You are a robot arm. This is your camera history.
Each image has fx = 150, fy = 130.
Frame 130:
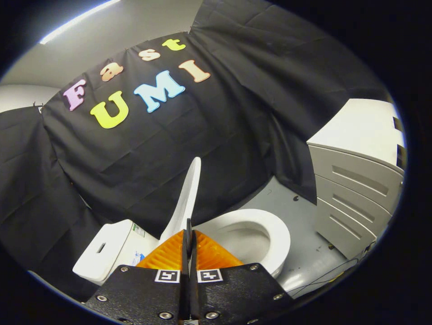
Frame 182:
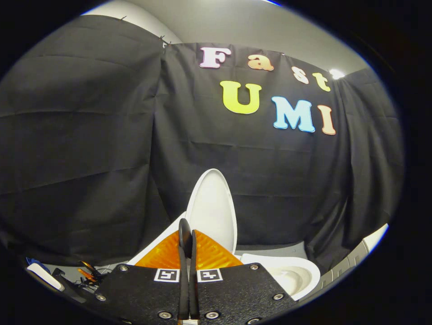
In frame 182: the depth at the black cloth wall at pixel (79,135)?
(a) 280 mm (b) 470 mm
(b) 470 mm
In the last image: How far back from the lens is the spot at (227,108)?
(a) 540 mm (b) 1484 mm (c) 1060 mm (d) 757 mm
(c) 1060 mm
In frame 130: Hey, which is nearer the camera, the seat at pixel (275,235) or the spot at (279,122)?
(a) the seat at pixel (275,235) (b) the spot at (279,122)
(a) the seat at pixel (275,235)
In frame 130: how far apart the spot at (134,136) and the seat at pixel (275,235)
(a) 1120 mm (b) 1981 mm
(a) 1120 mm
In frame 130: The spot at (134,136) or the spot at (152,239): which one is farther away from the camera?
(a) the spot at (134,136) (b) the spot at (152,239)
(a) the spot at (134,136)
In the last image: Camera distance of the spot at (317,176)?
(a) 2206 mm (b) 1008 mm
(b) 1008 mm
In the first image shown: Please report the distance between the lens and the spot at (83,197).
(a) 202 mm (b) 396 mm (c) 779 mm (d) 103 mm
(c) 779 mm
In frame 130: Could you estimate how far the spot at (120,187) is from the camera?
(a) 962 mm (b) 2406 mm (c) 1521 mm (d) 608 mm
(a) 962 mm
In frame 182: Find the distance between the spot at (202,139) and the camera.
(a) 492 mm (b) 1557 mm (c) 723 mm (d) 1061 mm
(d) 1061 mm
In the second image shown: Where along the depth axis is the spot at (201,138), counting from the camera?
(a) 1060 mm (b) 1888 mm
(a) 1060 mm
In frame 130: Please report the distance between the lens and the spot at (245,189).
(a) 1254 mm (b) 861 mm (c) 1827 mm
(a) 1254 mm
